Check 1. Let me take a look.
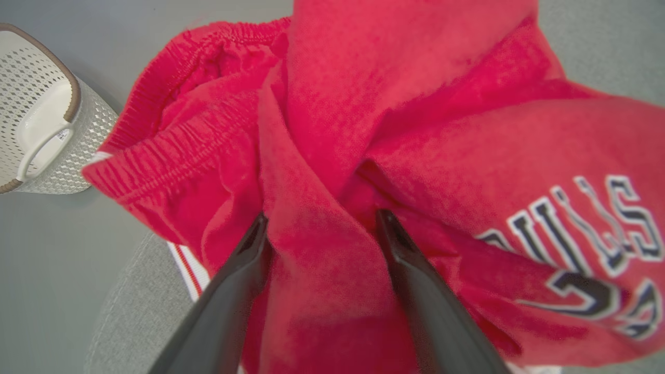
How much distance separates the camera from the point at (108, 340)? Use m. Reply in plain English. 0.138 m or so.
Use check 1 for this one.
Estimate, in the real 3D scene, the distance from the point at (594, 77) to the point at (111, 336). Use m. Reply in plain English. About 0.335 m apart.
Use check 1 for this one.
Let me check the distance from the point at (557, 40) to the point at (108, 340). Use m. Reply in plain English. Roughly 0.338 m in a straight line.
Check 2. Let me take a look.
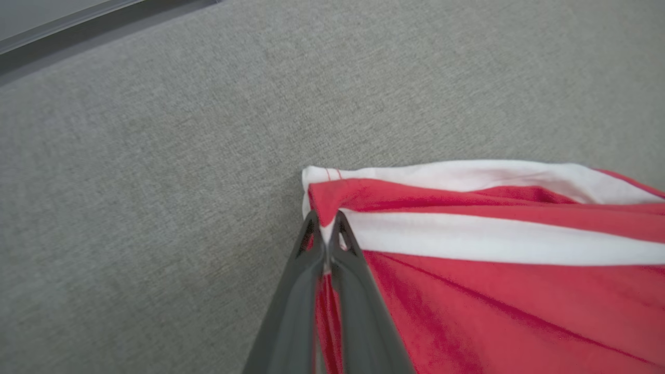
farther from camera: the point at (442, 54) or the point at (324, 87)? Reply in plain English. The point at (442, 54) is the farther one.
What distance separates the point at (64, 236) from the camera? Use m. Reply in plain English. It's roughly 0.095 m from the lens.
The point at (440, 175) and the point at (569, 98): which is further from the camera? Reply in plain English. The point at (569, 98).
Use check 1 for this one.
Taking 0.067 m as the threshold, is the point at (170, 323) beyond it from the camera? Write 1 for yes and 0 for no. 1
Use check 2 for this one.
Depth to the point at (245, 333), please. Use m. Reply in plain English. Maybe 0.107 m.
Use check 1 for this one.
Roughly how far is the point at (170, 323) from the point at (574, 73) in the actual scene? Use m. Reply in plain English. approx 0.285 m
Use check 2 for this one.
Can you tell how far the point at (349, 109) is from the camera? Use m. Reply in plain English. The depth is 0.134 m.
